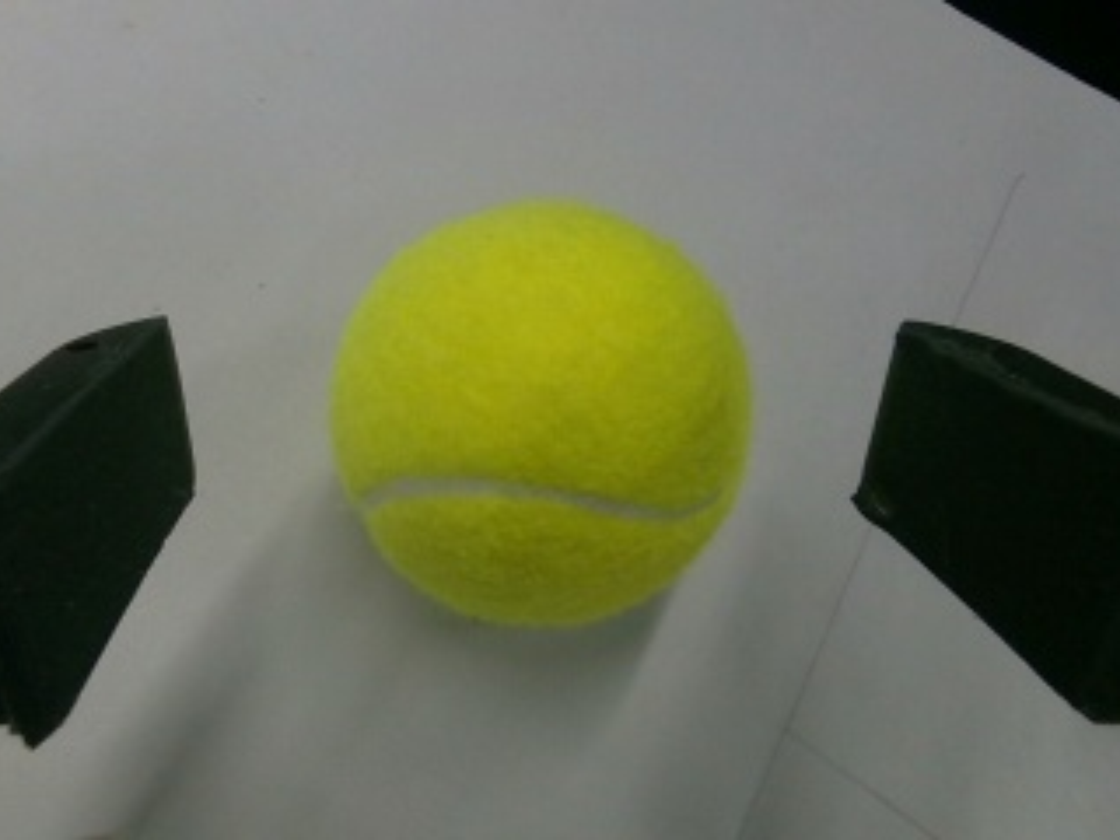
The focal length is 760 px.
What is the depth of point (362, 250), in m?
0.17
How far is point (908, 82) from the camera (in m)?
0.23
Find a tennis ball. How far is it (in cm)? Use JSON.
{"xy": [537, 393], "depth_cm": 9.1}
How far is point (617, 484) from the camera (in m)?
0.09
